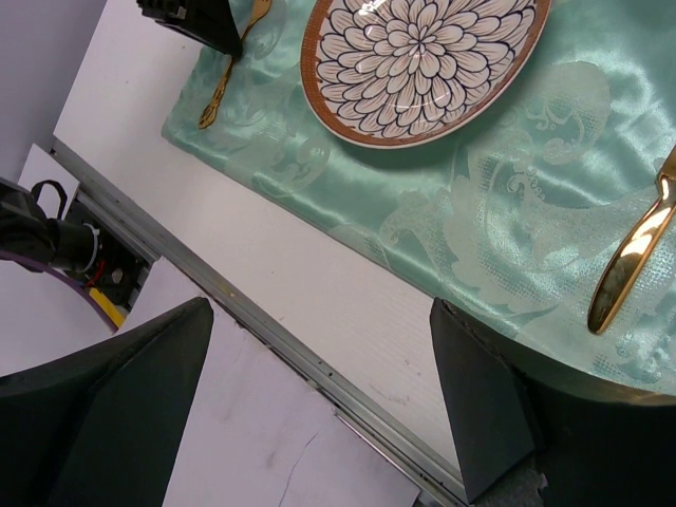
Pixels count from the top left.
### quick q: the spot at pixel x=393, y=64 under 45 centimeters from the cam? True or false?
True.

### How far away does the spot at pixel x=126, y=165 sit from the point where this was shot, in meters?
0.565 meters.

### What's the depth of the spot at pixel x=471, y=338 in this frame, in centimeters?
10.5 centimeters.

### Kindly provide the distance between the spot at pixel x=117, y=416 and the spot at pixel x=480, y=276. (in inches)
10.3 inches.

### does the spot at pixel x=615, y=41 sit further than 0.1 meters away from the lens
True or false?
True.

